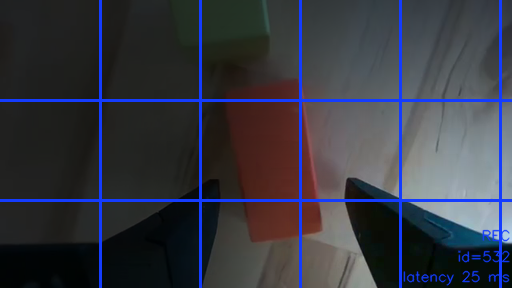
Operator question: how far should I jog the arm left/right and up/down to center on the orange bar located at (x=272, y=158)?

0.6 cm left, then 1.6 cm up

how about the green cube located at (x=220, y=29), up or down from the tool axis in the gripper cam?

up

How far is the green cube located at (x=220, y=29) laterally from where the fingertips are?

2.3 cm left

